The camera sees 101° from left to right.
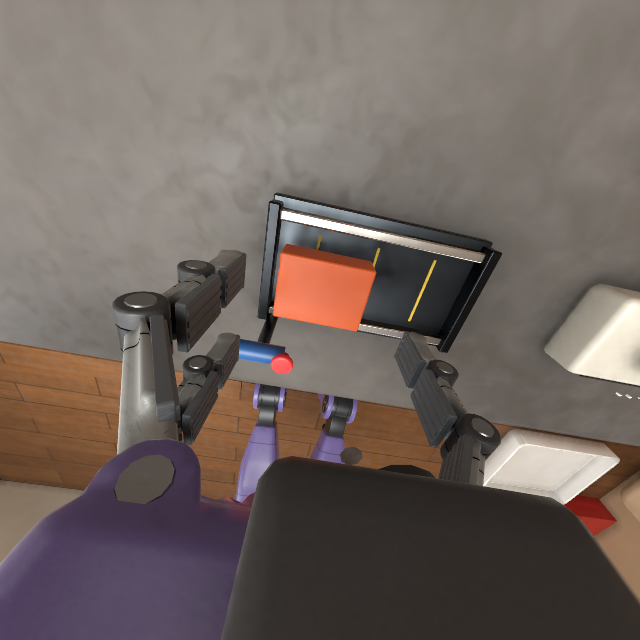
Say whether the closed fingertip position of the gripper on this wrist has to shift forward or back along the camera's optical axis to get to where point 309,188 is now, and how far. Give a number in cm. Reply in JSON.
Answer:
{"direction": "forward", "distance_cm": 9.8}

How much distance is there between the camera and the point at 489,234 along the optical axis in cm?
26.9

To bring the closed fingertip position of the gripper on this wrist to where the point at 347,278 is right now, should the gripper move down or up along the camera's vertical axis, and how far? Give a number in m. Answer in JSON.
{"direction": "up", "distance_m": 0.045}

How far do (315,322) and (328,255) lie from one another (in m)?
0.061

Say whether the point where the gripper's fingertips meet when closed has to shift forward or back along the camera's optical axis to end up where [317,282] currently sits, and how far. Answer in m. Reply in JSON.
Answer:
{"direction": "forward", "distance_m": 0.066}

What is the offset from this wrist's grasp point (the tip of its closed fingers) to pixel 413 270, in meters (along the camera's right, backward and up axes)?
(0.097, -0.121, 0.063)

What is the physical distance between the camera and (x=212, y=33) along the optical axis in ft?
0.658

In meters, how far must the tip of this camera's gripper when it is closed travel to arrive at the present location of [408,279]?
0.166

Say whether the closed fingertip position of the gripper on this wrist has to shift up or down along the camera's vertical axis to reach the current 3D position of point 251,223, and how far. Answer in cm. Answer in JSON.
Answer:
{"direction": "up", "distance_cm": 11.0}

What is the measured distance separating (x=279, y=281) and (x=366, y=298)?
0.076m

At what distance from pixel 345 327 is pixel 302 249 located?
0.079 m

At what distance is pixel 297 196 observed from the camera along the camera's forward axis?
10.05 inches

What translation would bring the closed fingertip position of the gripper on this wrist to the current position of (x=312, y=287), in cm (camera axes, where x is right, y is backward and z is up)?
(-0.8, -6.9, 3.8)

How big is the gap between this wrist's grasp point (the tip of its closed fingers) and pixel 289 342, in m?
0.192

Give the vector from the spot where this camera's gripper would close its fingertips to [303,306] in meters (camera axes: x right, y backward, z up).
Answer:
(-0.016, -0.078, 0.023)

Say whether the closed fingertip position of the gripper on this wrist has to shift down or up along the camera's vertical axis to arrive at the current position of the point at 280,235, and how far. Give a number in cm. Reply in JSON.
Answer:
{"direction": "up", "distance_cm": 9.5}

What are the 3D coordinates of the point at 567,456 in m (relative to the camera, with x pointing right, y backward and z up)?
(1.506, -1.593, -0.830)

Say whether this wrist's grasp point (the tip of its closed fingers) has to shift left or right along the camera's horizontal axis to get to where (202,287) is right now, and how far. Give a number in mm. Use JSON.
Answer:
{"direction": "left", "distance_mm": 45}

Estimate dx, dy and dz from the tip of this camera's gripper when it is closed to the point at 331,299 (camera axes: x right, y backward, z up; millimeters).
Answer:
(9, -74, 29)

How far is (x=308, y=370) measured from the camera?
1.192 feet
